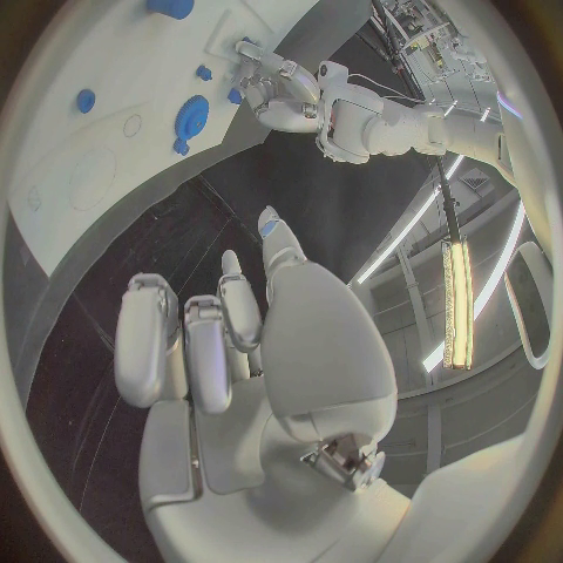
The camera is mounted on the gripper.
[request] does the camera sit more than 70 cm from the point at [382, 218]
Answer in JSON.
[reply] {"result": true}
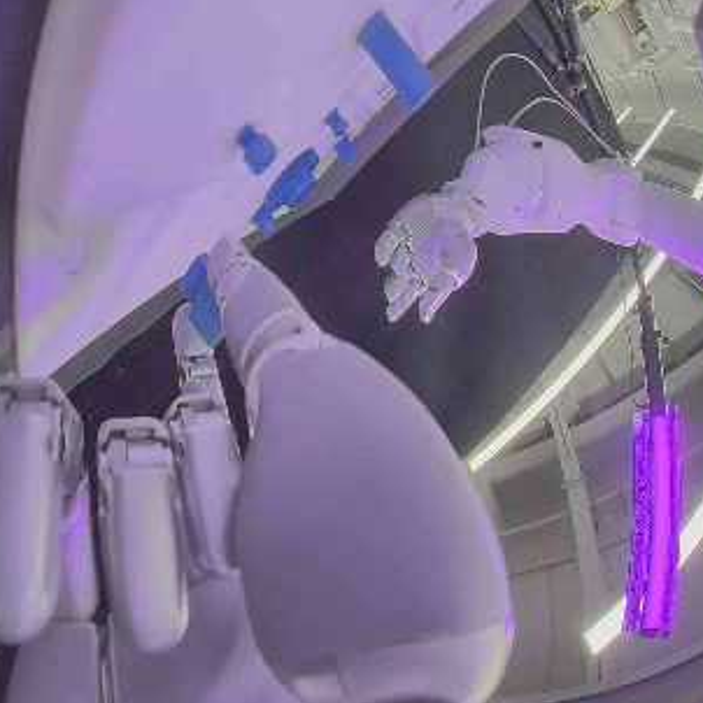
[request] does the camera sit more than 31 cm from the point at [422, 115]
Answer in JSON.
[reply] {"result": true}
